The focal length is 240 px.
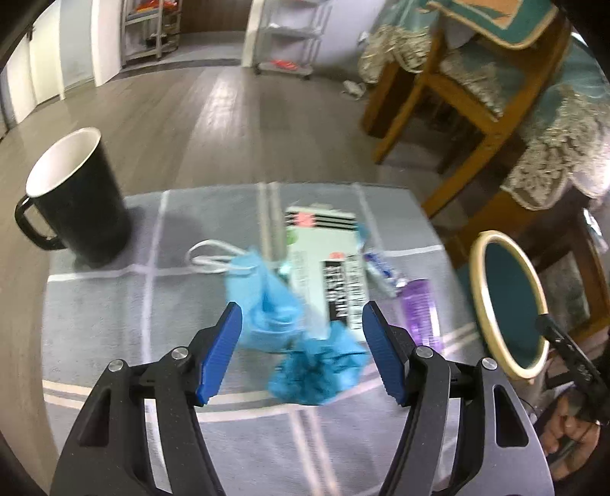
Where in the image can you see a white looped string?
(214, 260)

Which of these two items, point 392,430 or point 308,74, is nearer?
point 392,430

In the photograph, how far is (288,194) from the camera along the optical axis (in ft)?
0.91

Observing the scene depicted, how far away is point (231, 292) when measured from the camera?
18.4cm

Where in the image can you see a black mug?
[76,198]

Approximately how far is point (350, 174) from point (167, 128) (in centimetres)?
67.5

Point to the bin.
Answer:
(507,305)

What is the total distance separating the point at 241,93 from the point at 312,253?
1055mm

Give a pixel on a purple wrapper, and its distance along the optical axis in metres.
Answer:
[419,309], 0.205 metres

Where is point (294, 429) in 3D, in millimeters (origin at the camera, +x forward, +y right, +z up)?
(150, -7, -146)

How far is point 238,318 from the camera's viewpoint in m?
0.11

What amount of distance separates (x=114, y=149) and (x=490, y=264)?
1.12m

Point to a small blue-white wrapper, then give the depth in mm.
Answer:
(381, 271), 238 mm

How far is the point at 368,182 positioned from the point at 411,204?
16.50 inches

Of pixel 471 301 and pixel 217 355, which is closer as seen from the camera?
pixel 217 355

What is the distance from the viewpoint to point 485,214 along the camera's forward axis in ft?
1.40

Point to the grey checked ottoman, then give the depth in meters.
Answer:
[114,324], 0.152 meters

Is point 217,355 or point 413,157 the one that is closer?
point 217,355

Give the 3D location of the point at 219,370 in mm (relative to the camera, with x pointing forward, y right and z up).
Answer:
(77, -32, -46)

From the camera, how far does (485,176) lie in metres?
1.12

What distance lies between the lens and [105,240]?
6.24 inches

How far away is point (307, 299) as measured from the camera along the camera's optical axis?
0.19m

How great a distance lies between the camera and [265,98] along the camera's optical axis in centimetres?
90.3
